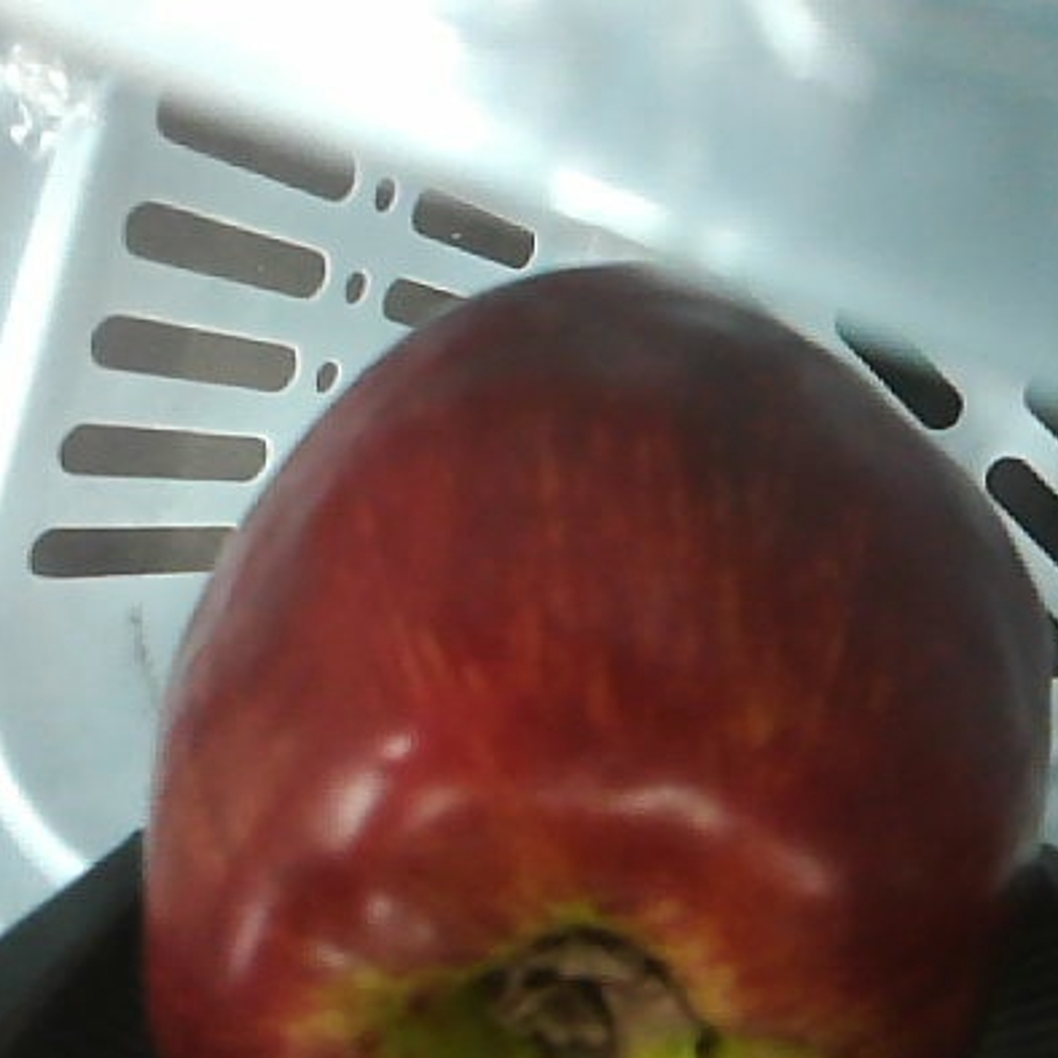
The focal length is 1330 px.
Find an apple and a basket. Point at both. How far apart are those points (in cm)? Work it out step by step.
Apple: pixel (605, 739), depth ≈ 8.4 cm
Basket: pixel (132, 288), depth ≈ 18.5 cm
Difference in the image plane ≈ 8.5 cm
Depth difference = 18.5 - 8.4 = 10.1 cm
Straight-line distance = √(difference in the image plane² + depth difference²) = √(8.5² + 10.1²) = 13.2 cm
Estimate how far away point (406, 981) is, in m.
0.09
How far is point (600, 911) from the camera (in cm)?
8.7
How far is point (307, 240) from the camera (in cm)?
21.0
